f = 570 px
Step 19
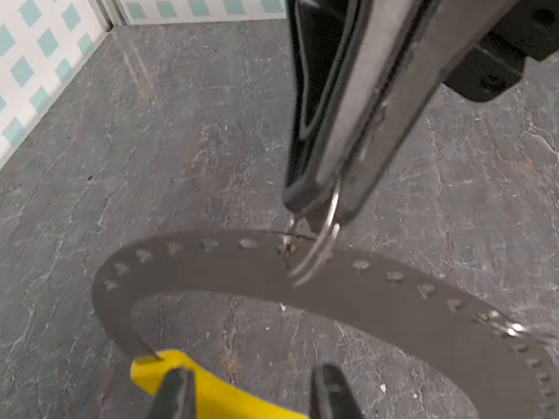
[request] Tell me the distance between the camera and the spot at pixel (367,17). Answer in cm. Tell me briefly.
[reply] The spot at pixel (367,17) sits about 10.4 cm away.
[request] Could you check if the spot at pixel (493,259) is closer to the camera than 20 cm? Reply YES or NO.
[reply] NO
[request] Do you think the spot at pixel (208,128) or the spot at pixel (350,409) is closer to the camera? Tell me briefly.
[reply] The spot at pixel (350,409) is closer to the camera.
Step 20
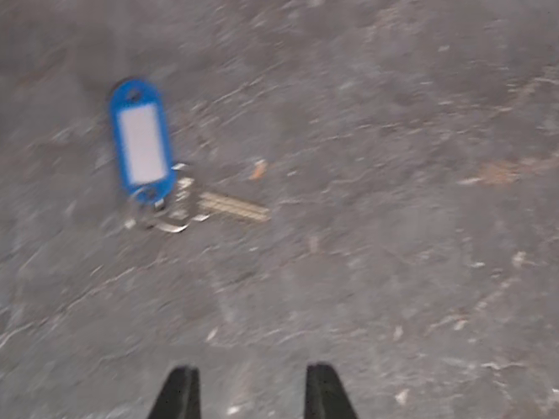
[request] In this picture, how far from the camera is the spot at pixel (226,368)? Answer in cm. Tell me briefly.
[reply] The depth is 24.6 cm.
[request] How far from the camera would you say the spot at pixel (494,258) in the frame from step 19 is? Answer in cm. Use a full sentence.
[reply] The spot at pixel (494,258) in the frame from step 19 sits about 45.1 cm away.
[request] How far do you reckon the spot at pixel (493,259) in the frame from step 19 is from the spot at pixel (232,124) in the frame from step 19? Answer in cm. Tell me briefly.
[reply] Somewhere around 29.5 cm.
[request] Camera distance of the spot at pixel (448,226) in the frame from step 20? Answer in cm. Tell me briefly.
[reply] 28.7 cm or so.
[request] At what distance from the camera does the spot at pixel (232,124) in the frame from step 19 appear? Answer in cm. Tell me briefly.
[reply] 61.7 cm or so.
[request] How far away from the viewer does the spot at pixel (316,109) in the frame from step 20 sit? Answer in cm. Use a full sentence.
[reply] The spot at pixel (316,109) in the frame from step 20 sits about 26.5 cm away.
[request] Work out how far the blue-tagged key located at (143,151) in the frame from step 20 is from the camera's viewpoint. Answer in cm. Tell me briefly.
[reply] Maybe 23.2 cm.
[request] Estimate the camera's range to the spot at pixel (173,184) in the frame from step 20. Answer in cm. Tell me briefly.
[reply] Maybe 23.9 cm.
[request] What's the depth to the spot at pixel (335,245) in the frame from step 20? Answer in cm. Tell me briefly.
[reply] Its depth is about 26.6 cm.
